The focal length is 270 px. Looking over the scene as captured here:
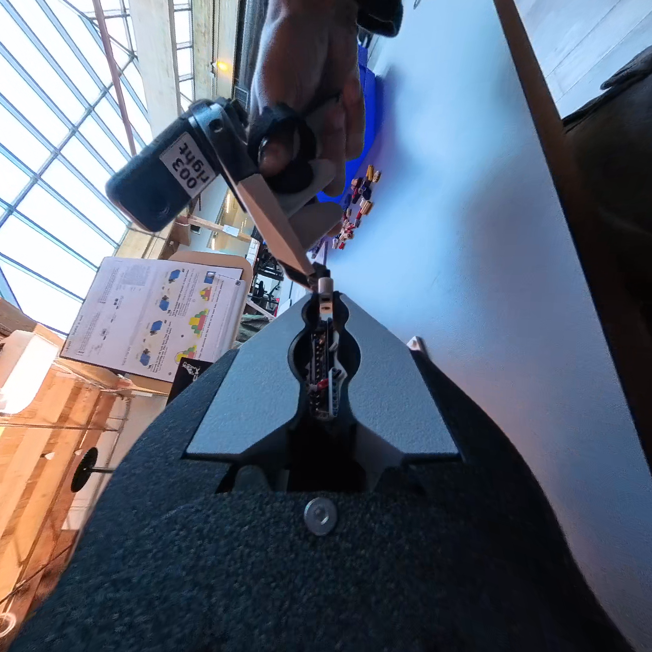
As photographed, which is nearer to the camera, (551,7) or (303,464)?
(303,464)

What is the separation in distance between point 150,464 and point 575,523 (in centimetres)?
12.8

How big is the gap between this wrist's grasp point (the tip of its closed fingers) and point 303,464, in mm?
152

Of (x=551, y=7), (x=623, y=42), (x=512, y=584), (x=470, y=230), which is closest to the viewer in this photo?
(x=512, y=584)

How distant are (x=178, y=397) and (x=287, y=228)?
0.346 feet

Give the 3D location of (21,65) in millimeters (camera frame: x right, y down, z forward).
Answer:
(-4761, -4076, 4278)

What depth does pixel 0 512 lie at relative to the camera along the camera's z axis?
3.90 metres

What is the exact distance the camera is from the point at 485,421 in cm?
7.1

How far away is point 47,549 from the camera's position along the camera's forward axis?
4.91 metres

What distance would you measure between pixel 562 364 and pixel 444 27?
1.138 ft

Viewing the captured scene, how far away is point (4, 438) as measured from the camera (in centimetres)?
382.2

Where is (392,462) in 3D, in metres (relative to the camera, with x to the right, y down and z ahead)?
(0.016, 0.032, 0.064)

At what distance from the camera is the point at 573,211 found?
0.384 ft

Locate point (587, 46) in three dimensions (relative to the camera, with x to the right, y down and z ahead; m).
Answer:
(0.833, -0.891, 0.872)

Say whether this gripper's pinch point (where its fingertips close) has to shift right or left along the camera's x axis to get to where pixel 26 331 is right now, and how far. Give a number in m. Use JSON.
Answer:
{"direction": "left", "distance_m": 3.120}

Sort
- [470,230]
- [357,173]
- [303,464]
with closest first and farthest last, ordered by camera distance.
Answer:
[470,230], [303,464], [357,173]

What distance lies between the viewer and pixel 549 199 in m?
0.12

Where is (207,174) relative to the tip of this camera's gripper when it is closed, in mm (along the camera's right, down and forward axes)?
(-101, -115, 81)

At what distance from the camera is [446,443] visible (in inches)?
2.62

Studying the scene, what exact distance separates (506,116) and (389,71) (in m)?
0.34

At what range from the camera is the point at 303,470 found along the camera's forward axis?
0.23 metres

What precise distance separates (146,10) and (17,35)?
2122 mm

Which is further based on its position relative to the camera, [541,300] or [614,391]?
[541,300]

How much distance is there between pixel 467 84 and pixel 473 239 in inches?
5.53

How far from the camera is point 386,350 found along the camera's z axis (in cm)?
9.6

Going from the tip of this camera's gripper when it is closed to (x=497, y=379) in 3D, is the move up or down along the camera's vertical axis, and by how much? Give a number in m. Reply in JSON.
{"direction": "down", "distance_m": 0.039}

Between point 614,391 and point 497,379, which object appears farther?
point 497,379
